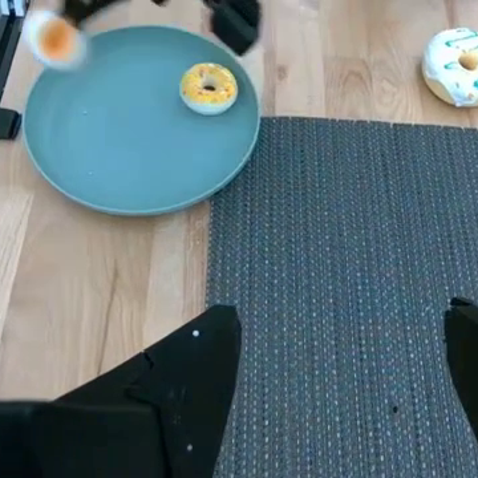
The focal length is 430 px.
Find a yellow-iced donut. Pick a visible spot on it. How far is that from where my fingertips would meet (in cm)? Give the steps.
Where the fingertips would meet: pixel (342, 315), depth ~ 10.9 cm
Yellow-iced donut: pixel (209, 81), depth ~ 36.5 cm
Forward = object depth - fingertip depth = 36.5 - 10.9 = 25.6 cm
Right of the fingertips ~ -8.8 cm
Down from the fingertips ~ -15.5 cm
Straight-line distance = sqrt(forward**2 + right**2 + down**2) = sqrt(25.6**2 + (-8.8)**2 + (-15.5)**2) = 31.2 cm
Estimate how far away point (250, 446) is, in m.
0.282
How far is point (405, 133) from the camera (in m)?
0.394
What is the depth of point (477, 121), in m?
0.411
